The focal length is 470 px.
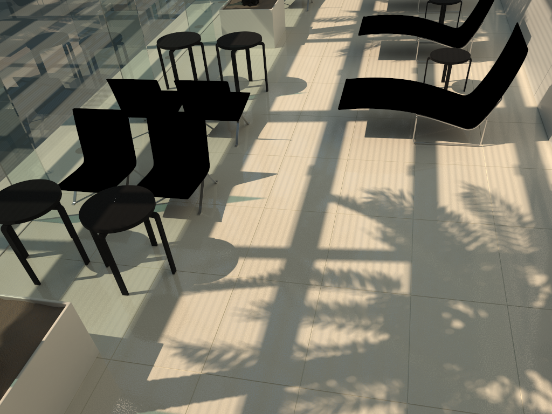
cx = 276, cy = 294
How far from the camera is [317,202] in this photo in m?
5.36

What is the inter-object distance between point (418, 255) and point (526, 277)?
3.21ft

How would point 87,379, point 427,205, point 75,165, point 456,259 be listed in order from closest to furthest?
point 87,379 → point 456,259 → point 427,205 → point 75,165

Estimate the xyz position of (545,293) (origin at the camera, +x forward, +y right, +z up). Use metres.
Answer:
(4.18, 2.40, 0.01)

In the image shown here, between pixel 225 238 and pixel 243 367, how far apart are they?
170 centimetres

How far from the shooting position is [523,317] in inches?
158

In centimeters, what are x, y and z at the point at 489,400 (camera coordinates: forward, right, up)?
(350, 159, -79)

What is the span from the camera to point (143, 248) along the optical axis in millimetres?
5006

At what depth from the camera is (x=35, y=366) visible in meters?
3.29

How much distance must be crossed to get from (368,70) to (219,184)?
151 inches

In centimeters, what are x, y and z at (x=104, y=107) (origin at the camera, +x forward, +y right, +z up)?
(665, -243, 265)

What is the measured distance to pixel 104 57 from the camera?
653 cm

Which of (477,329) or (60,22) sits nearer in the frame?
(477,329)

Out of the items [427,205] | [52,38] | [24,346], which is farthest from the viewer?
[52,38]

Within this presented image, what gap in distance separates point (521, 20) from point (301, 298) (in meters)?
7.33

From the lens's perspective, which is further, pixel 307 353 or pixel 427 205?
pixel 427 205

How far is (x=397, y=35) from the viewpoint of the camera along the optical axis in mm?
8807

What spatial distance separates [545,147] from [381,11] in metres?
5.83

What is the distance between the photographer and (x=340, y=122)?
662 cm

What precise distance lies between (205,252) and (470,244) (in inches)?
106

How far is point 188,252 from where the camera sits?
4.92 m

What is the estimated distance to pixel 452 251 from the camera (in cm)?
464

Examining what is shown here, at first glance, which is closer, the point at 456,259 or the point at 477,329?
the point at 477,329
